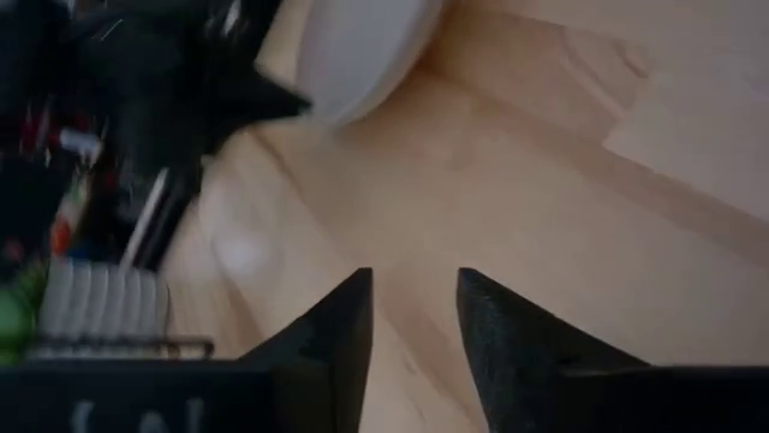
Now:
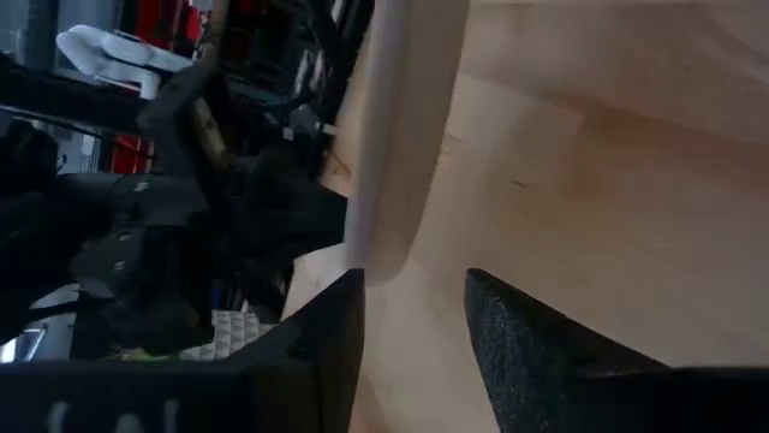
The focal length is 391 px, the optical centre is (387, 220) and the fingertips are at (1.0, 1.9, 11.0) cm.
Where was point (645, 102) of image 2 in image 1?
[520, 98]
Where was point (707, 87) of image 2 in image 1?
[562, 93]
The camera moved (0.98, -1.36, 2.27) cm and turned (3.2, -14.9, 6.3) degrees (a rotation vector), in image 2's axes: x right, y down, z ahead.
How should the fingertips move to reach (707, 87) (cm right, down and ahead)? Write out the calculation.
Same point in image 1: (562, 93)
Lens distortion: small, but there's too little parallax to triangulate reliably
Depth ≈ 14.5 cm
Right of the camera ≈ 12.1 cm
Down from the camera ≈ -5.0 cm
Offset = (right, down, depth) - fingertips = (12.1, -5.0, 14.5) - (1.0, 1.9, 11.0) = (11.1, -6.9, 3.5) cm
Between the fingers? no
